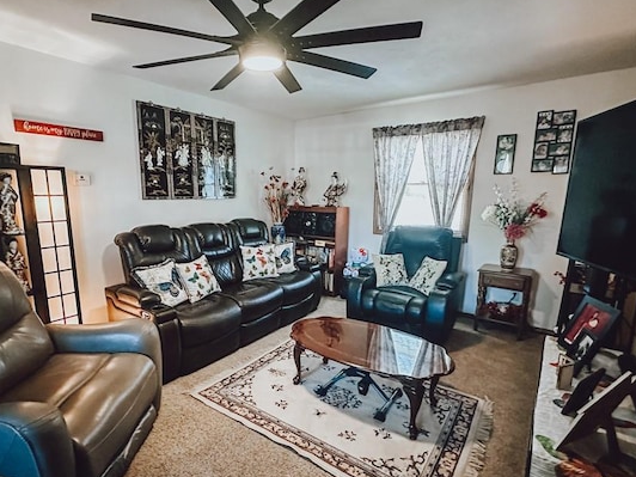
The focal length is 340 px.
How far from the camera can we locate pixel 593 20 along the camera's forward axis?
2.29 metres

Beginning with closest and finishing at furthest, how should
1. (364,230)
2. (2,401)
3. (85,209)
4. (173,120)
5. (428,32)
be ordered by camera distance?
1. (2,401)
2. (428,32)
3. (85,209)
4. (173,120)
5. (364,230)

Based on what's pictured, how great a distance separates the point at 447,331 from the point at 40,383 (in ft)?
10.3

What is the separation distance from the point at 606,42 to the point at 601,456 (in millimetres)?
2778

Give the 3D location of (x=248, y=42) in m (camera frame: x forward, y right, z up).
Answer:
(1.86, -0.38, 1.04)

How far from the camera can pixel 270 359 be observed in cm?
288

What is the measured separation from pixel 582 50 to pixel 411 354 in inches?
105

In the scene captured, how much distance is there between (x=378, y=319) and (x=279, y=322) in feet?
3.32

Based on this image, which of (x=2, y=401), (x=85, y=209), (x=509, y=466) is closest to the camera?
(x=2, y=401)

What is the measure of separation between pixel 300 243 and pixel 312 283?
1.15 metres

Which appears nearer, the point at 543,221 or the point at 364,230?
the point at 543,221

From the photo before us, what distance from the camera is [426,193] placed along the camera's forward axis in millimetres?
4278

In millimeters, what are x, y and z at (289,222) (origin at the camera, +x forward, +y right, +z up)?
(4986, -418, 216)

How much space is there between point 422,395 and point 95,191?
3206mm

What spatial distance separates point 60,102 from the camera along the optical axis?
2858mm

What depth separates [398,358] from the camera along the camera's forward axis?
2.16m

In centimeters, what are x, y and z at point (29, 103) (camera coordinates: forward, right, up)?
(268, -229, 107)

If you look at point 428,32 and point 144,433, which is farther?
point 428,32

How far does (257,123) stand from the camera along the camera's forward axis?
4762mm

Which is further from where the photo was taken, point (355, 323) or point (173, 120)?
point (173, 120)

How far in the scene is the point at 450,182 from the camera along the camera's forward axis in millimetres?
4008

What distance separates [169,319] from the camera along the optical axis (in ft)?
8.16

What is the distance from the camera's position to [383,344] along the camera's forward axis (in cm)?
235
